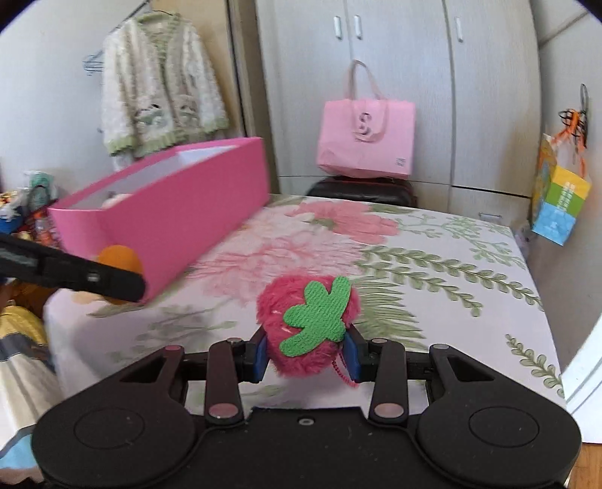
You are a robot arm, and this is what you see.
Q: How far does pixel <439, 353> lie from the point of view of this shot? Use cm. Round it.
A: Roughly 9 cm from the viewpoint.
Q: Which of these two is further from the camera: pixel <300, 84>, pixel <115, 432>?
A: The farther one is pixel <300, 84>.
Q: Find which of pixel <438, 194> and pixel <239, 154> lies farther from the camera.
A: That would be pixel <438, 194>.
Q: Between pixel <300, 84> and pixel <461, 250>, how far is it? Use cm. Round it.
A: 90 cm or so.
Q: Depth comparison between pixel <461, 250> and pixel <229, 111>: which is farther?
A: Pixel <229, 111> is further away.
